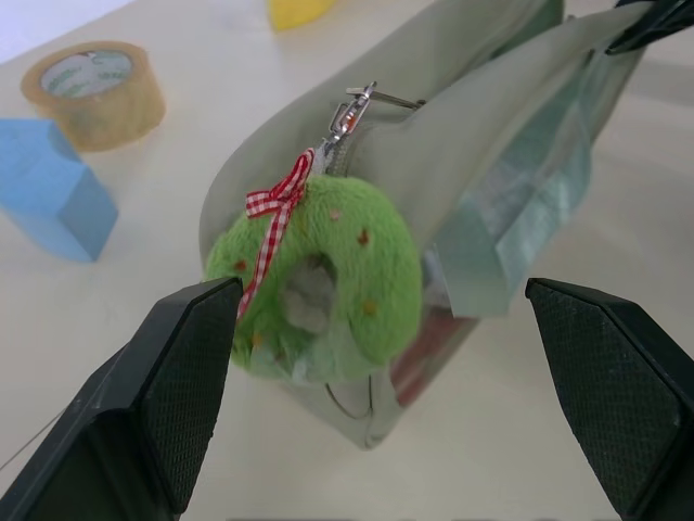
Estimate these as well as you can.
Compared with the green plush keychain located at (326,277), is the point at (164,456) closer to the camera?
Yes
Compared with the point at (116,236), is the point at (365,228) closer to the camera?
Yes
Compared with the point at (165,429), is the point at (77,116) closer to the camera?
No
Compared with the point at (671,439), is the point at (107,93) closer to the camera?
No
